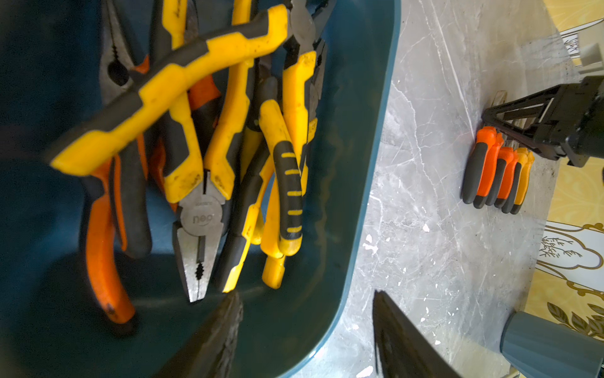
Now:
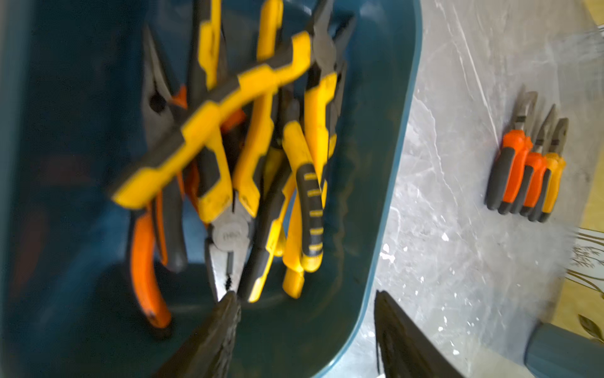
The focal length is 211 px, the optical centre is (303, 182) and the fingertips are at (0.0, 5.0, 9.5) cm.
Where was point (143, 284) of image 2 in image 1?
[101, 274]
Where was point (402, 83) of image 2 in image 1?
[381, 67]
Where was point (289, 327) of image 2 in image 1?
[268, 319]
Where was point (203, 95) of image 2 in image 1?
[167, 57]
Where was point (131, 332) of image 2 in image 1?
[86, 328]
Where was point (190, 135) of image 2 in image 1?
[149, 98]
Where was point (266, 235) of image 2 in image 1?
[243, 221]
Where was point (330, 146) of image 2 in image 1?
[310, 129]
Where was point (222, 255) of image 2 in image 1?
[192, 240]
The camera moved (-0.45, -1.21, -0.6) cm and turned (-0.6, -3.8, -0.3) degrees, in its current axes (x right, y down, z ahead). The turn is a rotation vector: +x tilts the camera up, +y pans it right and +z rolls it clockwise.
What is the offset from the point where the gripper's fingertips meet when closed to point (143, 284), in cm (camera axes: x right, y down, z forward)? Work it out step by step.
Match in image 1: (101, 274)
Lens distortion: small
Without the rotation = (101, 274) rotated by (0.6, 3.8, 0.3) degrees = (127, 265)
Shift in y = 265 - 284 = -19 px
Pixels from centre = 265 - 182 = 83 px
Depth = (focal length · move down - pixels from centre · move ahead) / shift = (211 · (-1.21) - 83 · (-0.6)) / (-19) = (-255.31 - (-49.8)) / (-19) = -205.51 / (-19) = 10.8 cm
Right of the camera ≈ -8.2 cm
Down from the camera ≈ 4.9 cm
From the fingertips = (right, down, depth) - fingertips = (-8.2, 4.9, 10.8) - (0.0, 5.0, 9.5) = (-8.2, -0.1, 1.3) cm
Between the fingers? no
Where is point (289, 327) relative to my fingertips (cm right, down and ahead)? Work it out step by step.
Match in image 1: (268, 319)
Lens distortion: small
Without the rotation = (268, 319) rotated by (0.6, 3.8, 0.3) degrees = (282, 315)
Shift in y = 315 - 327 = -12 px
Pixels from centre = 315 - 182 = 133 px
Depth = (focal length · move down - pixels from centre · move ahead) / shift = (211 · (-1.21) - 133 · (-0.6)) / (-12) = (-255.31 - (-79.8)) / (-12) = -175.51 / (-12) = 14.6 cm
Right of the camera ≈ -1.0 cm
Down from the camera ≈ 9.4 cm
From the fingertips = (right, down, depth) - fingertips = (-1.0, 9.4, 14.6) - (0.0, 5.0, 9.5) = (-1.0, 4.4, 5.1) cm
Between the fingers? no
